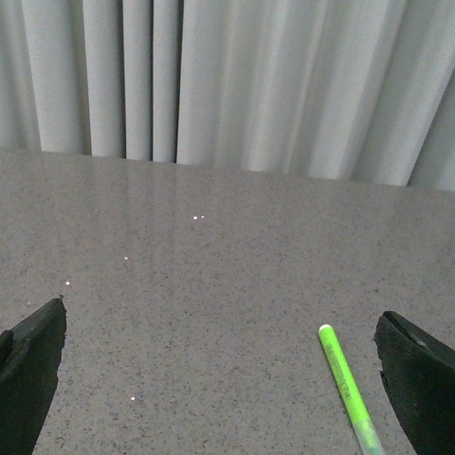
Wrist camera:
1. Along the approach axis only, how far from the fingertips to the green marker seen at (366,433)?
0.094 m ahead.
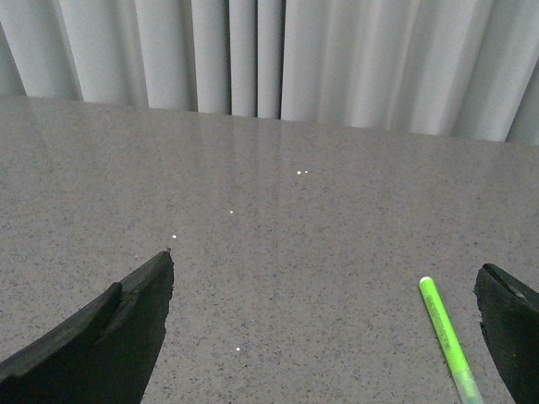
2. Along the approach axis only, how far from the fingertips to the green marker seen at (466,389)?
0.089 m ahead.
